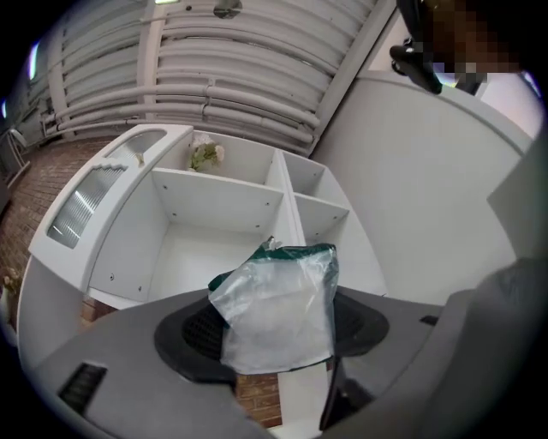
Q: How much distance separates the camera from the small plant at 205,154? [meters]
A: around 0.475 m
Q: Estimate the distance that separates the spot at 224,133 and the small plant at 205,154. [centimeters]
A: around 80.3 cm
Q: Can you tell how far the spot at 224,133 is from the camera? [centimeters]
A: around 104.4 cm
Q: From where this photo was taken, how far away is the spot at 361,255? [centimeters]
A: around 40.5 cm
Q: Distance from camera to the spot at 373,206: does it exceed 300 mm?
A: yes
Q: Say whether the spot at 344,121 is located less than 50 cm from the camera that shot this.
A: no
